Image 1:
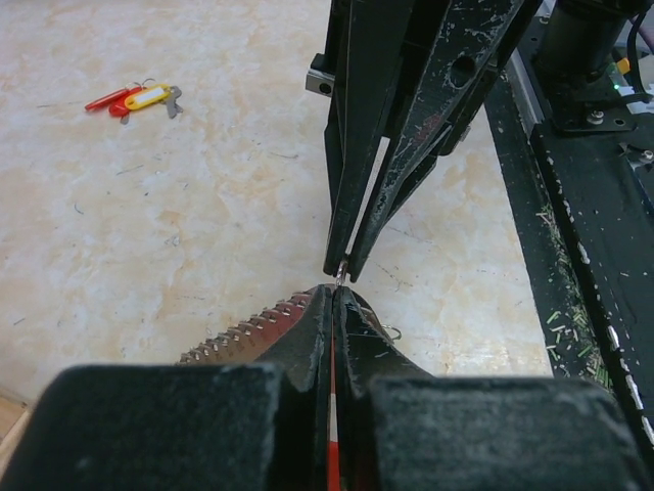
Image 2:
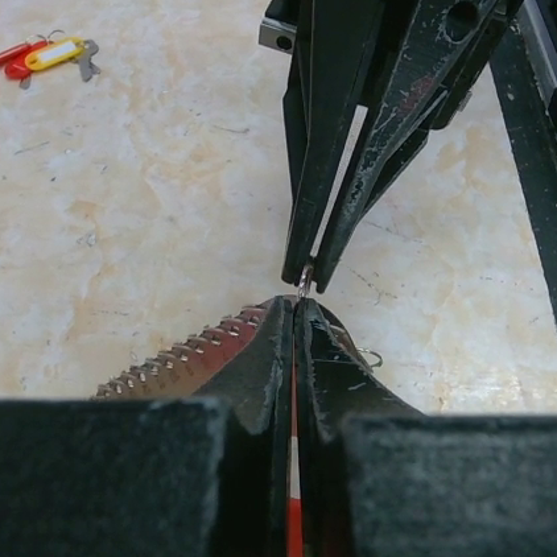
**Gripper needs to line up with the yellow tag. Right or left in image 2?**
left

